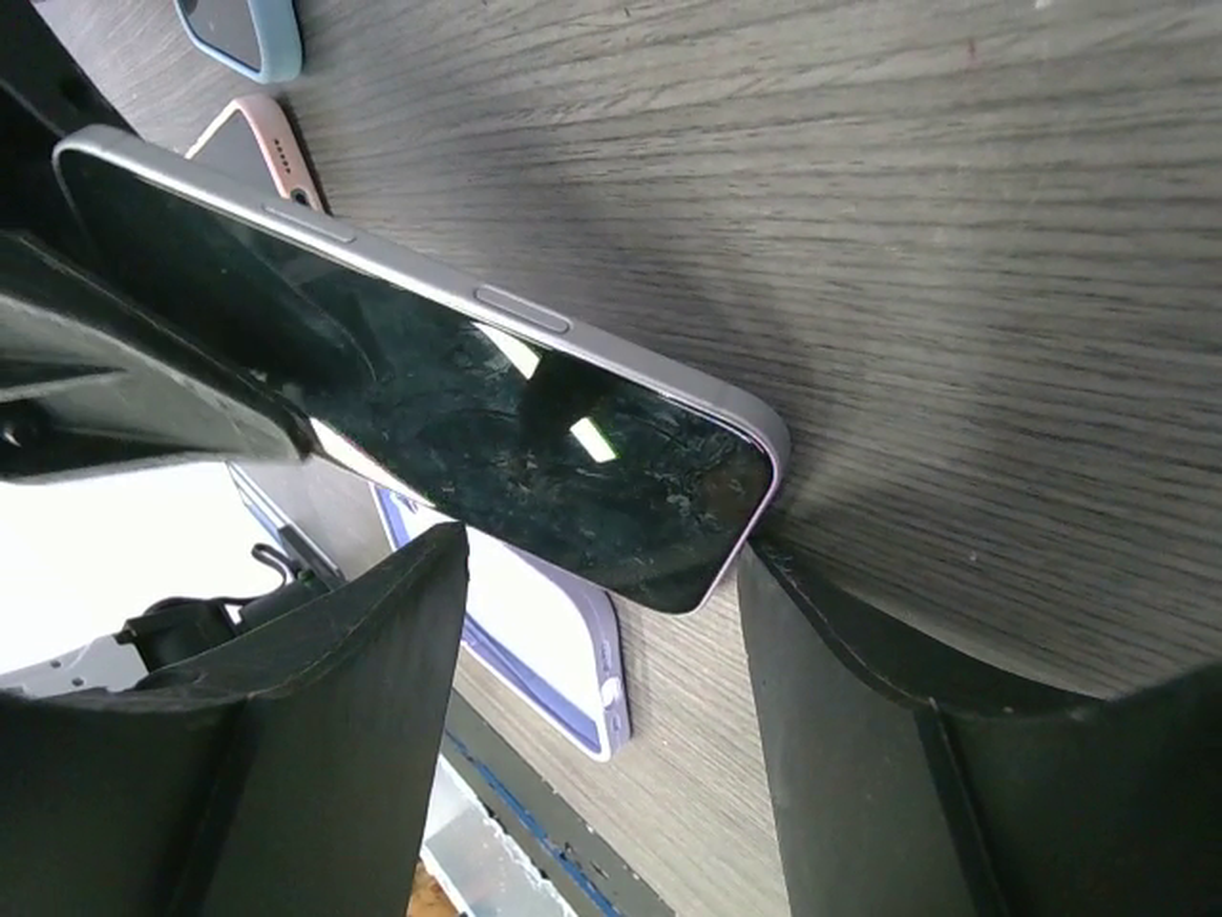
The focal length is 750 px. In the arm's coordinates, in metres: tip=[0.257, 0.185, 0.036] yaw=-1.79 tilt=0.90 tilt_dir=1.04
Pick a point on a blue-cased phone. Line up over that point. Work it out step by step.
Blue-cased phone: pixel (252, 37)
Where the gripper would land: (599, 548)
Offset right in the image ≈ -0.163 m
Offset up in the image ≈ 0.074 m
Image right, in the arm's axes = (cos(yaw), sin(yaw)) = (cos(-1.79), sin(-1.79)) = (-0.217, -0.976)
Image up, in the arm's axes = (-sin(yaw), cos(yaw)) = (0.976, -0.217)
Move = offset right × image right + offset up × image up = -0.163 × (-0.217, -0.976) + 0.074 × (0.976, -0.217) = (0.108, 0.143) m
New position = tip + move = (0.257, 0.185) + (0.108, 0.143) = (0.365, 0.328) m
Distance to move = √(0.108² + 0.143²) = 0.179 m
Already lined up (within 0.02 m)? 0.179 ≥ 0.02, so no
